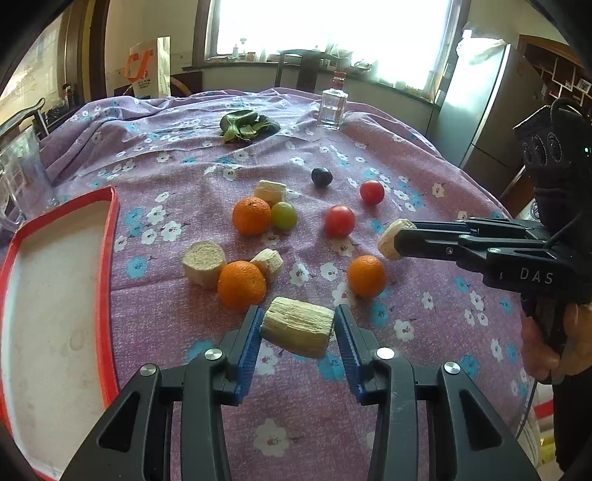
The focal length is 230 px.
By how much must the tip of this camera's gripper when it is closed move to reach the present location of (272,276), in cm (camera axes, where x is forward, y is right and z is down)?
(3.9, -2.1, -1.7)

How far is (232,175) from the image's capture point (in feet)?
0.873

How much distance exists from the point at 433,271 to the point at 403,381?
19.6 centimetres

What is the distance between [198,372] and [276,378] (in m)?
0.081

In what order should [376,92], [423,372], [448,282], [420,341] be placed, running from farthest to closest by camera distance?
[376,92]
[448,282]
[420,341]
[423,372]

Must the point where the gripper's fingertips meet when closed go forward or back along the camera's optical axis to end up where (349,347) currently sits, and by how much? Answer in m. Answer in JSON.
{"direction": "back", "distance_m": 0.043}

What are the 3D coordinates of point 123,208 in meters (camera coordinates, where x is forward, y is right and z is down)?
(0.211, -0.215, -0.054)

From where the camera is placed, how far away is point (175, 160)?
0.953ft

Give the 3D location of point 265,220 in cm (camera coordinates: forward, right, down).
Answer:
(20.3, -3.2, -3.0)

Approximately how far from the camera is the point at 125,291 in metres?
0.151

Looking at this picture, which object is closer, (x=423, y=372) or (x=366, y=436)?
(x=423, y=372)

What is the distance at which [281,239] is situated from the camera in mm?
212

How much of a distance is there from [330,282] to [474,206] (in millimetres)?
277

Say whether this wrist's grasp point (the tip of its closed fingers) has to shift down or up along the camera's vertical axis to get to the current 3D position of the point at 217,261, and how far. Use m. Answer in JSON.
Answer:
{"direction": "up", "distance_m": 0.029}

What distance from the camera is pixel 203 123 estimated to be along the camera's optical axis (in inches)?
15.99

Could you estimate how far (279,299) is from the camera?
0.377 feet

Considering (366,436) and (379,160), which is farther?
(379,160)

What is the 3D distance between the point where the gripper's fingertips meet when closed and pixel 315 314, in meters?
0.023

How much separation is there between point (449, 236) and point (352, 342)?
0.294 feet

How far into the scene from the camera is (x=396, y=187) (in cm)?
32.9

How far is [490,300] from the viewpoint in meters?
0.208

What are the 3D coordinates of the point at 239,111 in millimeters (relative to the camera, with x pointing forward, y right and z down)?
(373, -118, -278)

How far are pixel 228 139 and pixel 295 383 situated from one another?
14.06 inches

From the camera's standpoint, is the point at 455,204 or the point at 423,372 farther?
the point at 455,204

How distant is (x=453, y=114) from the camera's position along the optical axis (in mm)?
1104

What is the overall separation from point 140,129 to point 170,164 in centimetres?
21.3

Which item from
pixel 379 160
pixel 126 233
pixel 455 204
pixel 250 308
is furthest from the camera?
pixel 379 160
